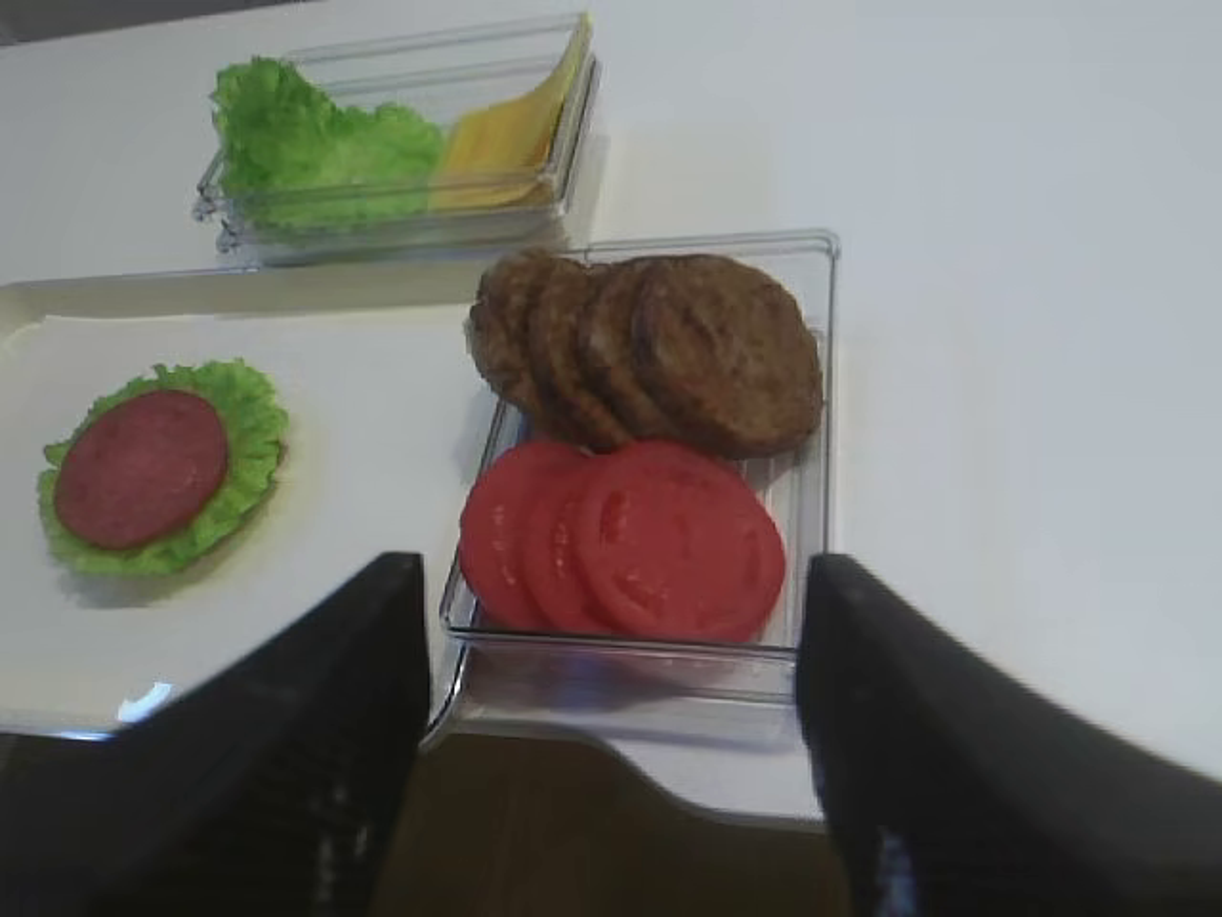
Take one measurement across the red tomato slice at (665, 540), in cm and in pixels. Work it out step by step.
Real size ≈ 7.6 cm
Opposite edges: (577, 535), (781, 547)
Size in pixels = √((781 - 577)² + (547 - 535)²) = 204 px
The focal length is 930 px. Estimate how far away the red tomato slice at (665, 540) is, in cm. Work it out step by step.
Distance from the camera = focal length × real size / size in pixels = 930 × 7.6 / 204 = 34.6 cm
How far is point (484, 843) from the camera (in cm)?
103.6
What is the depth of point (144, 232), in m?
0.584
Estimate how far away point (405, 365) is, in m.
0.467
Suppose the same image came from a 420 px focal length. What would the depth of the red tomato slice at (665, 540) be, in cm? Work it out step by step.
Distance from the camera = focal length × real size / size in pixels = 420 × 7.6 / 204 = 15.6 cm
